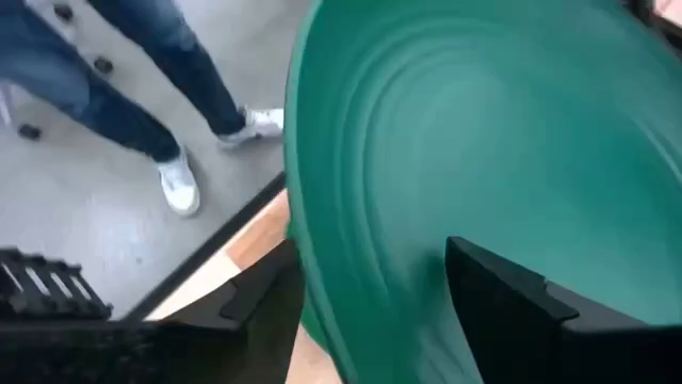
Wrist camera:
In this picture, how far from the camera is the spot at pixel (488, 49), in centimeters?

around 14.9 centimeters

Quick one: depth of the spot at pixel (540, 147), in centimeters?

around 14.6 centimeters

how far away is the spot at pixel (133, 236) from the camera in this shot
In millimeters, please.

around 1133 millimeters

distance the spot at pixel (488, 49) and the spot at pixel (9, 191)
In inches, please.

around 63.1 inches

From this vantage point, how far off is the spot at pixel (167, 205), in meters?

around 1.175 meters

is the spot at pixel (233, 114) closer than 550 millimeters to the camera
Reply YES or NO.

NO

